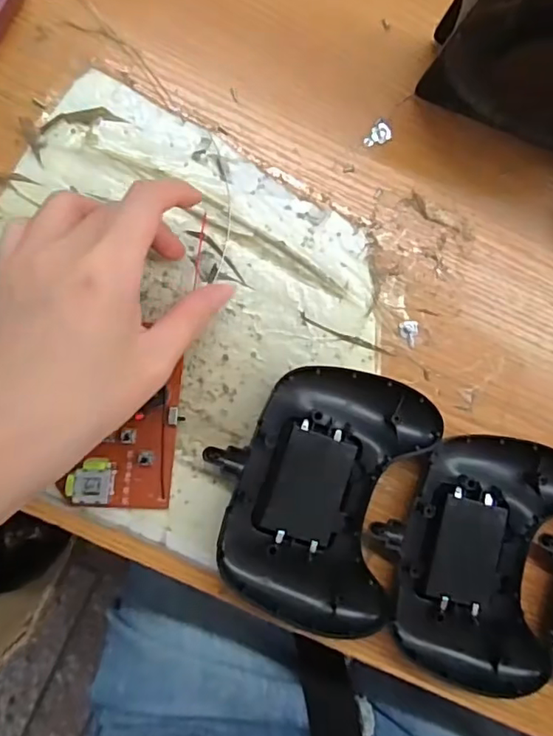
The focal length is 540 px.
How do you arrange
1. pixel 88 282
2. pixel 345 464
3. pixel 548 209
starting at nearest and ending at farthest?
1. pixel 88 282
2. pixel 345 464
3. pixel 548 209

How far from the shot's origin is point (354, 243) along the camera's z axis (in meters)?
0.291

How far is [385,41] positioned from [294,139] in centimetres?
8.2

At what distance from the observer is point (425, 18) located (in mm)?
290

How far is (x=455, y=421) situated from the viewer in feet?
0.986

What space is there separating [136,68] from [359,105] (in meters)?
0.125

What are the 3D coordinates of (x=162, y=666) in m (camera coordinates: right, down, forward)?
(-0.077, 0.201, 0.406)

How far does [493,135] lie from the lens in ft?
0.993

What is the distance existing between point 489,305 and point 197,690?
31.7 cm

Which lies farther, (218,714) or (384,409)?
(218,714)

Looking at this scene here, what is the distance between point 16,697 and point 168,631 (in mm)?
777

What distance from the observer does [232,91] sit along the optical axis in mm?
287

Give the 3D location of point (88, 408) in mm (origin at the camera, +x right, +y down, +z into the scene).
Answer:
(-72, 14, 217)

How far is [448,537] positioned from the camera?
28.8 cm

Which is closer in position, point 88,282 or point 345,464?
point 88,282

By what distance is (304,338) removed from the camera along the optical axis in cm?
29.0

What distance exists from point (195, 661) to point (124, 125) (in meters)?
0.348

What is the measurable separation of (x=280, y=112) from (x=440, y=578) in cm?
26.3

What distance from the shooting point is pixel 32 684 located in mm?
1013

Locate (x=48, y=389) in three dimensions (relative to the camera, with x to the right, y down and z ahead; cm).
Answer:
(-8.3, 0.6, 20.6)

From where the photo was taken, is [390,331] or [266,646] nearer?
[390,331]

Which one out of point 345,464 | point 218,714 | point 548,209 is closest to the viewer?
point 345,464

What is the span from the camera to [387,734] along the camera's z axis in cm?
38.5
